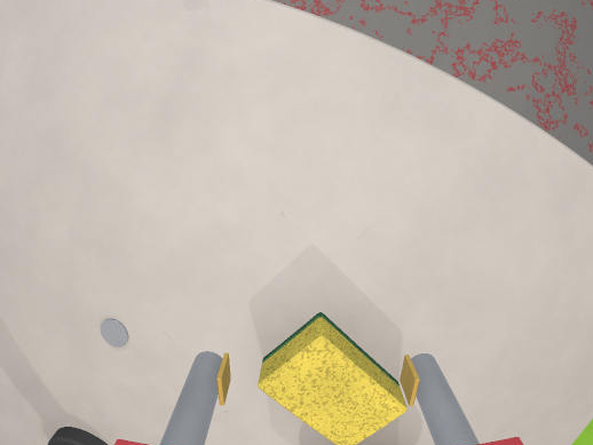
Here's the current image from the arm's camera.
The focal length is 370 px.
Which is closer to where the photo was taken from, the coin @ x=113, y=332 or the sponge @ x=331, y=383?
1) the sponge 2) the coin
1
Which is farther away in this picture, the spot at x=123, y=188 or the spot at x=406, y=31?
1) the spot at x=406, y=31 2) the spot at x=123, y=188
1
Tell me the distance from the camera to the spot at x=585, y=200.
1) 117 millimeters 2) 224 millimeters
2
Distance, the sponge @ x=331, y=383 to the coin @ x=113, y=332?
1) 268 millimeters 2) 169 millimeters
2
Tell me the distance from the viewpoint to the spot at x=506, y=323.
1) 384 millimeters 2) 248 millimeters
2
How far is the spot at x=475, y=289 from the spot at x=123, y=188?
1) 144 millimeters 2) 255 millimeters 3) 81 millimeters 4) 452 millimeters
2
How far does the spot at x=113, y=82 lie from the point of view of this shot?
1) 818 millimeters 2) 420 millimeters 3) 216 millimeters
3
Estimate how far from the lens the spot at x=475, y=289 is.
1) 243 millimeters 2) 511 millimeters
1
